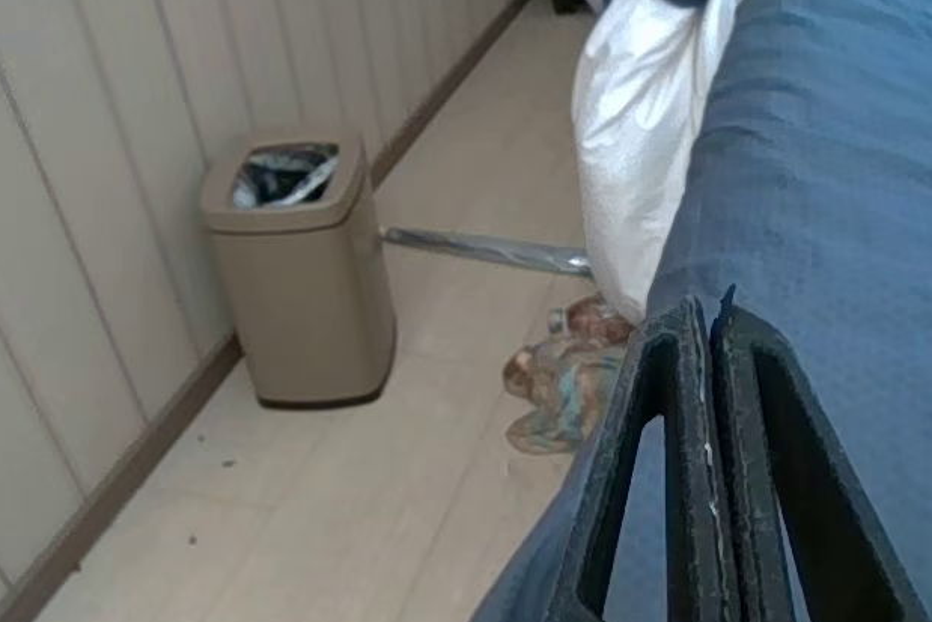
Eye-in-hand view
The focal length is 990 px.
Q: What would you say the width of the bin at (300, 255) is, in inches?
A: 6.4 in.
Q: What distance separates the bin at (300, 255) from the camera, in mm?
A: 968 mm.
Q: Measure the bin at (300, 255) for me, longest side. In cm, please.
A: 29.9 cm.
